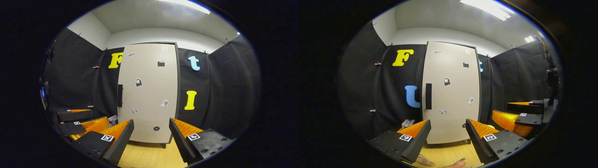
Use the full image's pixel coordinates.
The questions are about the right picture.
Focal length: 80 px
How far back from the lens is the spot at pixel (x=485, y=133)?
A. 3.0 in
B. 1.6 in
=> A
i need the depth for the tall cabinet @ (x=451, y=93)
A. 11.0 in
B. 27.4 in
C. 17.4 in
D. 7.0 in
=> C
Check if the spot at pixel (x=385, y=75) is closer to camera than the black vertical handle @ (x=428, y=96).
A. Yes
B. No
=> B
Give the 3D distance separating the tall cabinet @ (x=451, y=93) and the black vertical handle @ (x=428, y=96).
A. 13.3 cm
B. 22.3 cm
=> A
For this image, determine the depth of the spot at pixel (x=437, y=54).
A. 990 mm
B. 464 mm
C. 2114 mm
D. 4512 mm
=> B
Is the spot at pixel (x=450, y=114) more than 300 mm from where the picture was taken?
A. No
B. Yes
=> B
